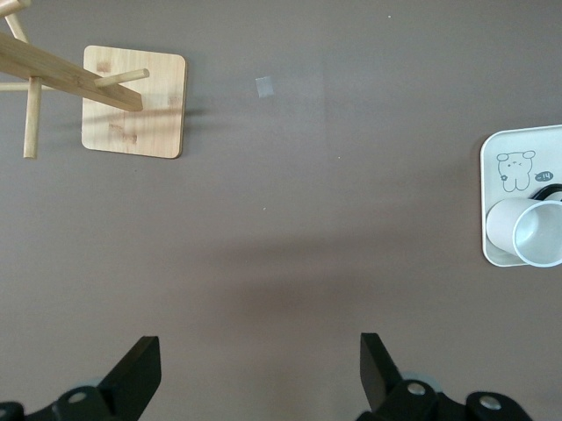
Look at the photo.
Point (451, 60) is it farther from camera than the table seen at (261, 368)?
nope

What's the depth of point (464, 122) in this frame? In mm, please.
532 mm

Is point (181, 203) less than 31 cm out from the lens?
nope

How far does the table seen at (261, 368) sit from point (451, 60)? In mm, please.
600 mm

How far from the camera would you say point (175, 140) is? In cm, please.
54.5 cm

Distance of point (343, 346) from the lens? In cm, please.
59.1 cm

